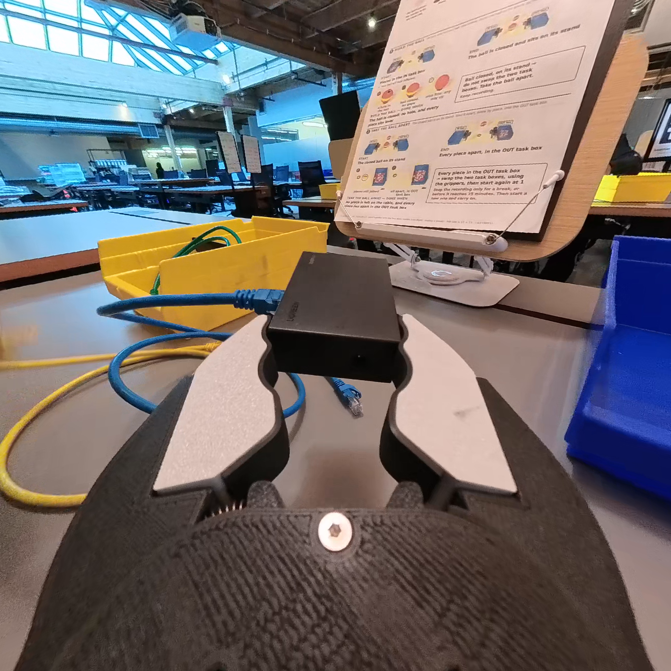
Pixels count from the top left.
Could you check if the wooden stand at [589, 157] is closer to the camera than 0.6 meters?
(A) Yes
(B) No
(A)
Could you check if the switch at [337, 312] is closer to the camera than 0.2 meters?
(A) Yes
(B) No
(A)
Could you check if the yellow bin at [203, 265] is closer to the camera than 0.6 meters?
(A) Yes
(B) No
(A)
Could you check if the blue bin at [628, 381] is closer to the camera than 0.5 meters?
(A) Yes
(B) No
(A)
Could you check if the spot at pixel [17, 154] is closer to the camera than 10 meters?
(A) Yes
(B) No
(A)
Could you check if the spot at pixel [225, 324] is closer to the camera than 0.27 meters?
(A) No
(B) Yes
(A)
